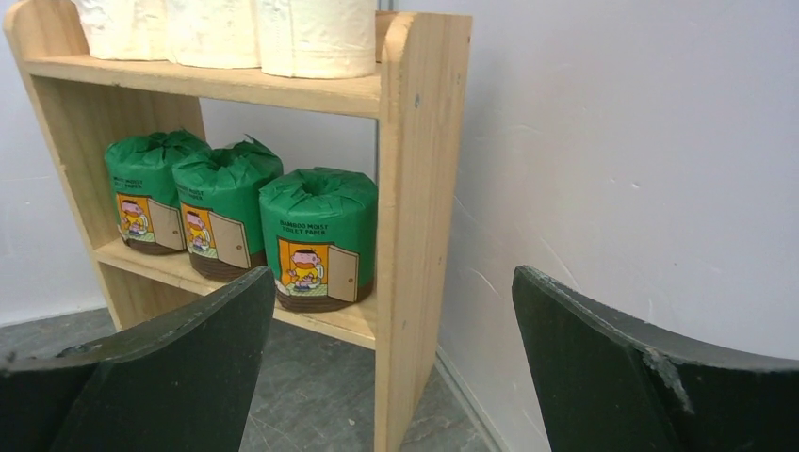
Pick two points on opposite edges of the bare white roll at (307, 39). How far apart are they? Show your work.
Real size ≈ 9.5 cm
Endpoints: (259, 39), (374, 39)
Apparent size = 374 - 259 = 115 px
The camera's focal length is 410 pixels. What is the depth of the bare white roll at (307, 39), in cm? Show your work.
Depth = focal length × real size / apparent size = 410 × 9.5 / 115 = 33.9 cm
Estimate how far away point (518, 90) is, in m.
0.431
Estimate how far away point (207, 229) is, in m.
0.398
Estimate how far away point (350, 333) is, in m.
0.380
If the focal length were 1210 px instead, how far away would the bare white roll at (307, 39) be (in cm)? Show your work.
Depth = focal length × real size / apparent size = 1210 × 9.5 / 115 = 100.0 cm
